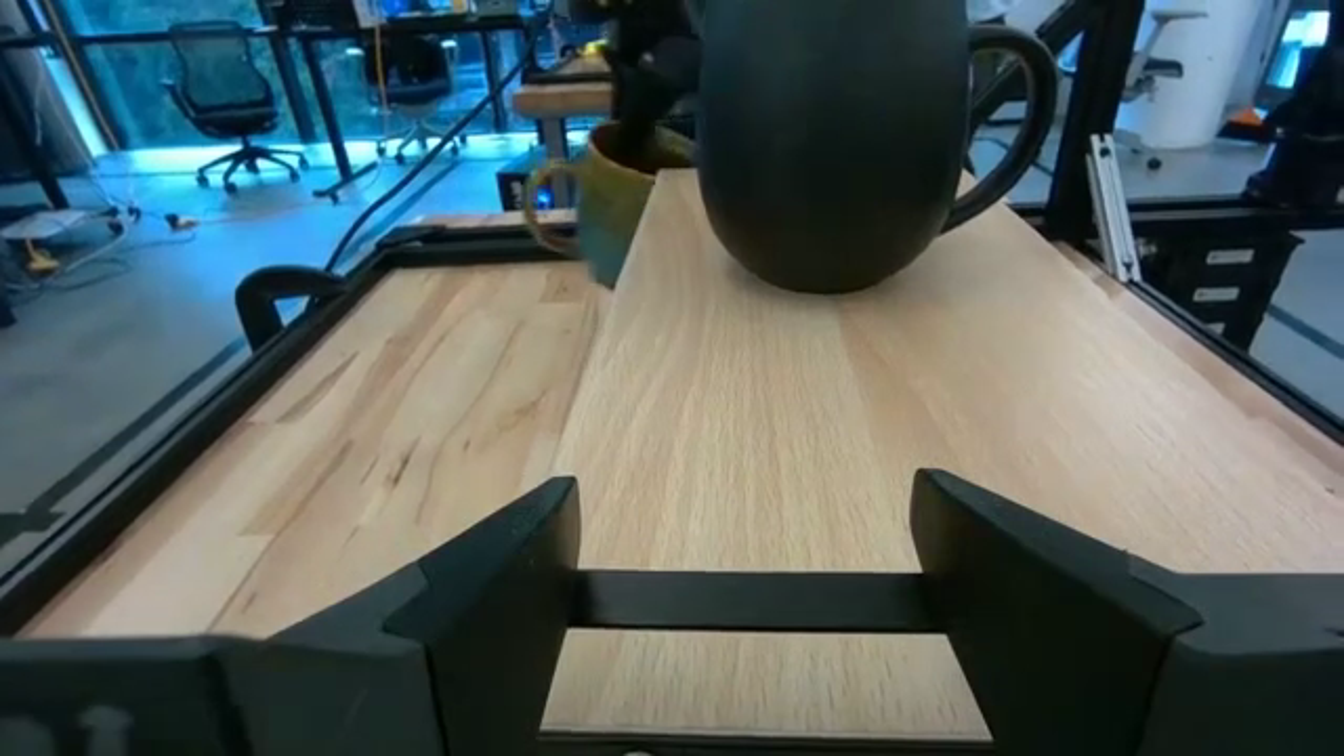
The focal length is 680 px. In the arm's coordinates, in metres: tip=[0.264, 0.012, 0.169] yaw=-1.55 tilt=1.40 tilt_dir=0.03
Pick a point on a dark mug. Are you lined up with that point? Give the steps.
Dark mug: at (843, 127)
Going straight down, the gripper lands at: (741, 665)
Error right in the image ≈ 0.047 m
Error up in the image ≈ 0.156 m
Image right, in the arm's axes = (cos(yaw), sin(yaw)) = (cos(-1.55), sin(-1.55)) = (0.021, -1.000)
Image up, in the arm's axes = (-sin(yaw), cos(yaw)) = (1.000, 0.021)
Move = error right × image right + error up × image up = 0.047 × (0.021, -1.000) + 0.156 × (1.000, 0.021) = (0.157, -0.044) m
New position = tip + move = (0.264, 0.012) + (0.157, -0.044) = (0.421, -0.032) m
Length of the move = √(0.157² + (-0.044)²) = 0.163 m
Lined up (within 0.02 m)? 0.163 ≥ 0.02, so no
